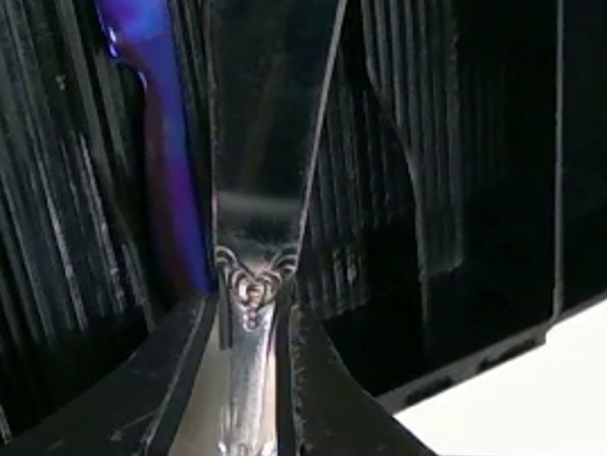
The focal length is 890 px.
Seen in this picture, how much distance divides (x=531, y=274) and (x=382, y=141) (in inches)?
2.75

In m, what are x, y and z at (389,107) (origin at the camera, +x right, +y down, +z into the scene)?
(0.027, -0.038, 0.278)

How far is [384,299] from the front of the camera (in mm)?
302

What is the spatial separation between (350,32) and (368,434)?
0.192 meters

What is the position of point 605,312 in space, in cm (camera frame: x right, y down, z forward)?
(12.7, 3.5, 37.4)

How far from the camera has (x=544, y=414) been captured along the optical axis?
0.377 m

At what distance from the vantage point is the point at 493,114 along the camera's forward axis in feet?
0.981

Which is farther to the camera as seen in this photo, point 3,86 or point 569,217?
point 569,217

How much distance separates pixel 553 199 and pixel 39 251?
0.508ft

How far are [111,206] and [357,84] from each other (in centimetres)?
8.3

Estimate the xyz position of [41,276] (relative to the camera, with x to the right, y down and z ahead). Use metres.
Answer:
(-0.072, 0.013, 0.241)

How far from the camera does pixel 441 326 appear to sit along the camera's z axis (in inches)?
11.36

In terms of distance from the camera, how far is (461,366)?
0.274m

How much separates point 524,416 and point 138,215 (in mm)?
201

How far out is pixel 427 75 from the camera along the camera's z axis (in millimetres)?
282

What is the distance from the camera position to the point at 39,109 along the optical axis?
0.740 feet

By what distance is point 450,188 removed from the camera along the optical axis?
302mm

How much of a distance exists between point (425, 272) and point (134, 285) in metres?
0.103

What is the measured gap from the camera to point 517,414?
368 millimetres
